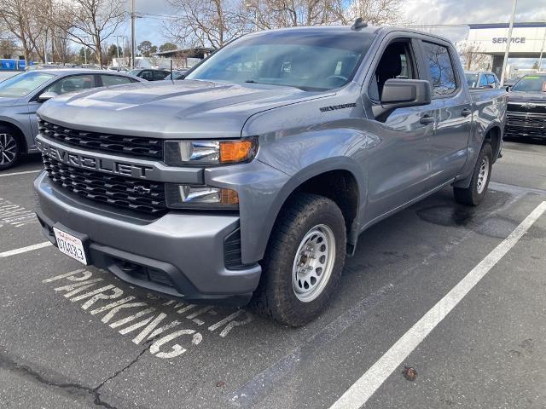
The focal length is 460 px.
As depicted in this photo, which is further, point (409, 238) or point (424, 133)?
point (409, 238)

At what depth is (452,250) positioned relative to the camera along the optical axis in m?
4.53

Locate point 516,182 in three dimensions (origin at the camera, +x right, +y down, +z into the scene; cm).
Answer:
(410, -37, 777)

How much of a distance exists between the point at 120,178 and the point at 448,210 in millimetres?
4629

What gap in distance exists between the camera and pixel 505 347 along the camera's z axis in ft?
9.52

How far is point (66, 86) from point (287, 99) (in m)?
6.28

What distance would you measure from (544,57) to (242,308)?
2513 inches

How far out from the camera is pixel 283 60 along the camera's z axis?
3676 mm

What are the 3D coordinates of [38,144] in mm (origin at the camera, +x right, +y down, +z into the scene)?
(-1618, -416, 3191)

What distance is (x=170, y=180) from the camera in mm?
2275

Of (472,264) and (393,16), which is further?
(393,16)

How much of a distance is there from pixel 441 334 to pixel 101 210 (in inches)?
88.7

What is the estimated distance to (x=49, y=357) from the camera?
2623 millimetres

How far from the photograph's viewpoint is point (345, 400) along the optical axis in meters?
2.37

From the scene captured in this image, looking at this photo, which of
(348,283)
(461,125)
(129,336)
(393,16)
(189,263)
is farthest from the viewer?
(393,16)

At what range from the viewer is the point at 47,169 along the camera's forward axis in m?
3.10

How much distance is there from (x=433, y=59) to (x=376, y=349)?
295cm

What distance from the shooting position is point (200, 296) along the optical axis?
7.95 ft

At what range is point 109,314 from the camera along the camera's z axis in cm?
308

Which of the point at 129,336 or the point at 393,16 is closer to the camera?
the point at 129,336

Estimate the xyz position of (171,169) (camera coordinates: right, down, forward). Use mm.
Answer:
(-502, -170, 2273)

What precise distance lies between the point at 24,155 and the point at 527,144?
12.4 meters

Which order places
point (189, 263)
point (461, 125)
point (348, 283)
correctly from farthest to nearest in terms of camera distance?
point (461, 125), point (348, 283), point (189, 263)
